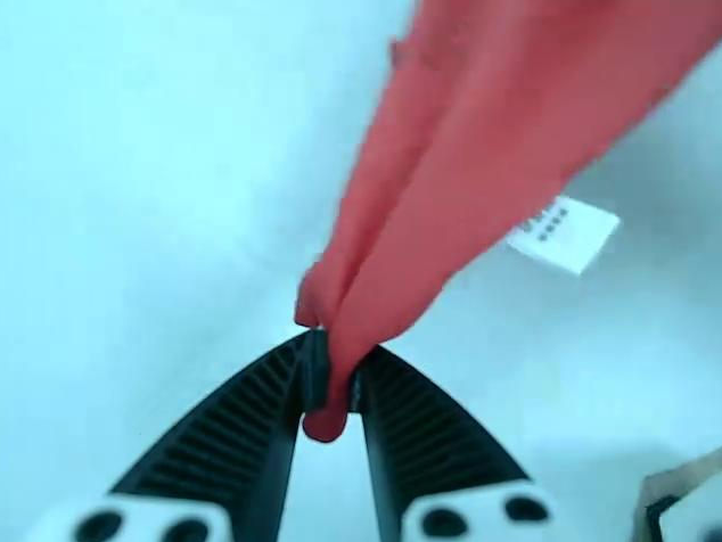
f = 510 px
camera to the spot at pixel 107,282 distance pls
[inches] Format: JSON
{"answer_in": 13.9}
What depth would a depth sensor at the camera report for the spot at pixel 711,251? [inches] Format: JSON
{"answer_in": 9.0}
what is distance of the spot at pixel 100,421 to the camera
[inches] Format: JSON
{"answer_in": 14.8}
